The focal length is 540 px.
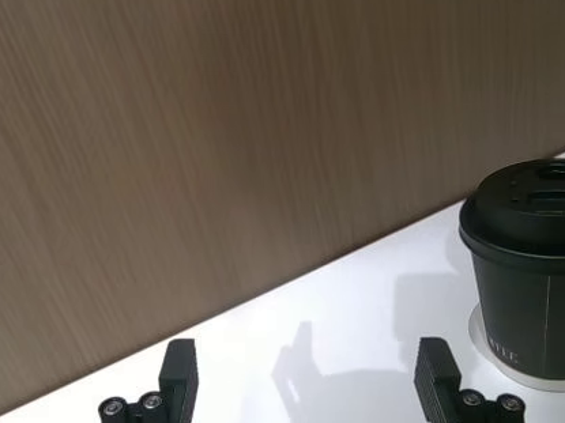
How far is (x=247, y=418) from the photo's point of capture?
0.30 meters

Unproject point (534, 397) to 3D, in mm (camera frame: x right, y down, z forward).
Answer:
(129, 96, 266)

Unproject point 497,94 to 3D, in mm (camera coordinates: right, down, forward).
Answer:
(186, -101, 466)

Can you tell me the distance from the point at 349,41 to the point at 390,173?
11.3 cm

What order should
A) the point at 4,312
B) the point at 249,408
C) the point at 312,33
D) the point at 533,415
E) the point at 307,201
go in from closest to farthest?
the point at 533,415, the point at 249,408, the point at 4,312, the point at 312,33, the point at 307,201

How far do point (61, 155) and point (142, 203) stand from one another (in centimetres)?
5.8

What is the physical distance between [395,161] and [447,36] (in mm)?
103

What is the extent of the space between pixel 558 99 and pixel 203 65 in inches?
13.66

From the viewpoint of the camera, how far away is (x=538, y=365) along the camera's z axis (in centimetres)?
27.0

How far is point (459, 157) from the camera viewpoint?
47.0cm

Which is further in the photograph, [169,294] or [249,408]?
[169,294]

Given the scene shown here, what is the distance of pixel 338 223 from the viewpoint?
0.43 meters

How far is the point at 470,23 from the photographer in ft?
1.40

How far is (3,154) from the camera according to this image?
0.31 meters

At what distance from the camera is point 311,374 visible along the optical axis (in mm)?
321

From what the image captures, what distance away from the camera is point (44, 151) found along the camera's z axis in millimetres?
318

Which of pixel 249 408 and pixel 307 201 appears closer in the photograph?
pixel 249 408

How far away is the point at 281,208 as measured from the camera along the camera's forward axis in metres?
0.41

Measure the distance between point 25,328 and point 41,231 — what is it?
0.07m

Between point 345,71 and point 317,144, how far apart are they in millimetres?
55

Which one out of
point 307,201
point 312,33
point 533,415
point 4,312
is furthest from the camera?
point 307,201

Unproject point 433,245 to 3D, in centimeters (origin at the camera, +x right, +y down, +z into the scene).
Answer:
(11.9, 2.7, 41.9)
